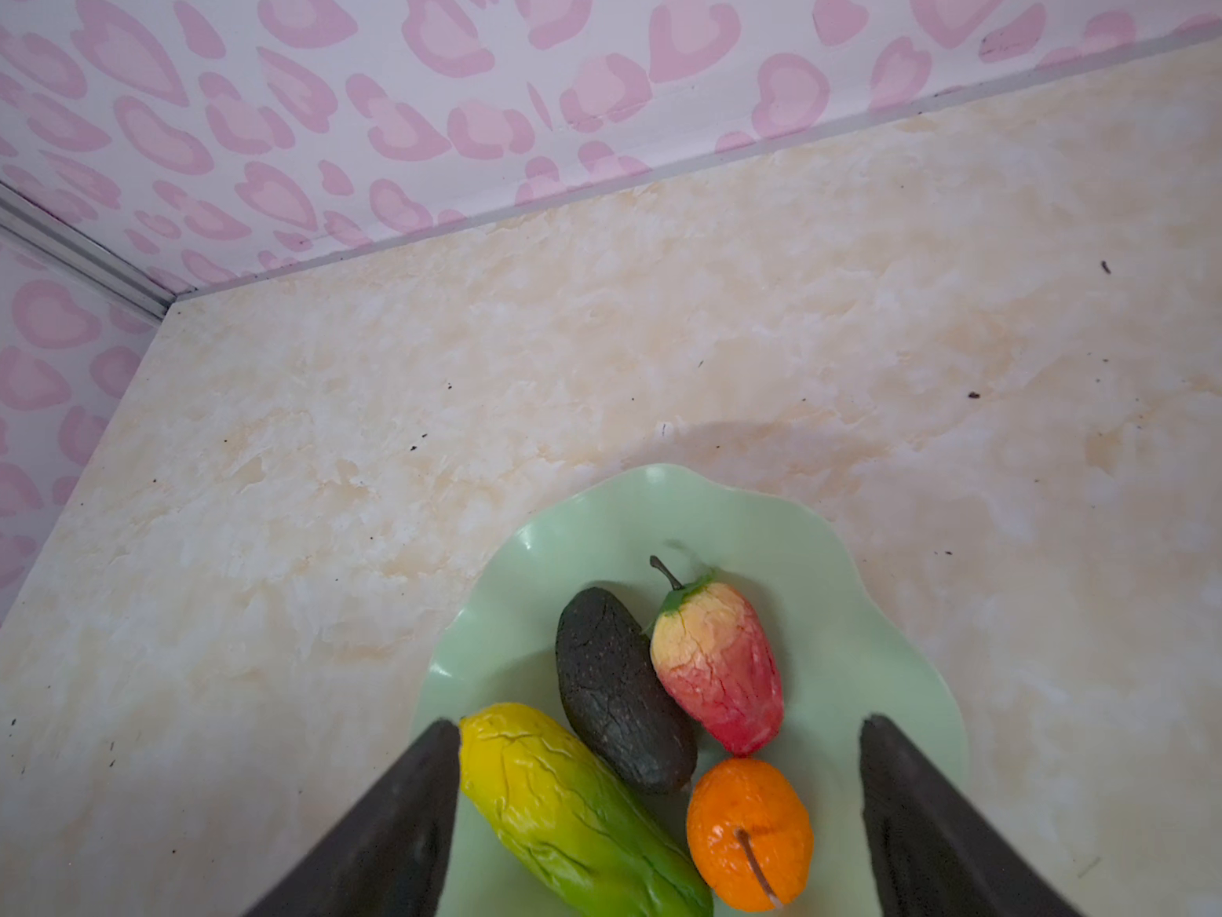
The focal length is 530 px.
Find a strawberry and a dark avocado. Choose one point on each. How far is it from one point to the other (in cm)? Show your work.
Strawberry: at (713, 656), depth ≈ 22.2 cm
Dark avocado: at (629, 722), depth ≈ 22.8 cm
Difference across the image ≈ 4.6 cm
Depth difference = 22.8 - 22.2 = 0.6 cm
Total distance = sqrt(difference across the image^2 + depth difference^2) = sqrt(4.6^2 + 0.6^2) = 4.6 cm
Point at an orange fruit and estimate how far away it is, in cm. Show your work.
Position in the image: (749, 833)
Opposite edges: (698, 869), (801, 802)
Apparent size = sqrt((801 - 698)^2 + (869 - 802)^2) = 123 px
Physical size ≈ 4.7 cm
Depth = focal length * physical size / apparent size = 530 * 4.7 / 123 = 20.3 cm
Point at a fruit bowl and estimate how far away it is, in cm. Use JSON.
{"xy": [855, 673], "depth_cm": 21.0}
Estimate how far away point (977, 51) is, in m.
0.364
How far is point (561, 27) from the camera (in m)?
0.375
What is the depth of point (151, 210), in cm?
56.2
